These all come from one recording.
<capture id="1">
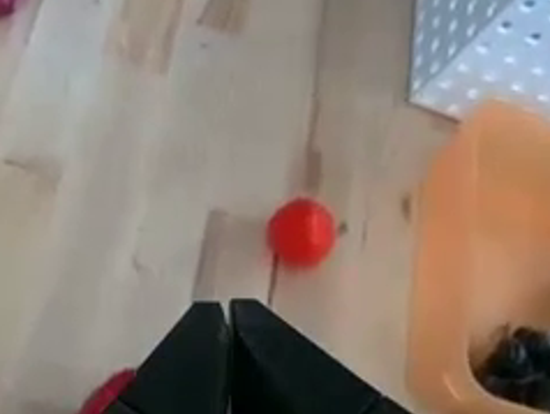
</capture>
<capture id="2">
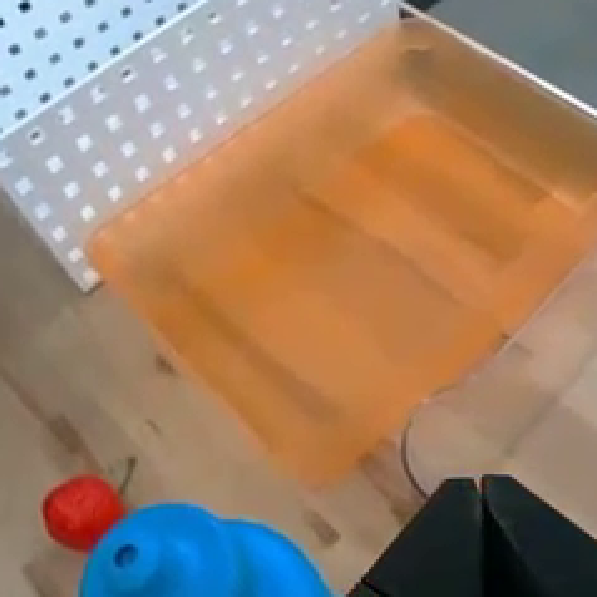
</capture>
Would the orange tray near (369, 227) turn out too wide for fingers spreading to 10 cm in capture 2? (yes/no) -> Yes.
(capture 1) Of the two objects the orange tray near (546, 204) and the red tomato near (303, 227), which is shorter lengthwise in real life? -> The red tomato.
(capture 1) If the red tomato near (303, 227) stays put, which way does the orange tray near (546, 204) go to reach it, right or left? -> Left.
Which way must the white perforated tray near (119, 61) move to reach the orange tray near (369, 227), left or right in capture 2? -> Right.
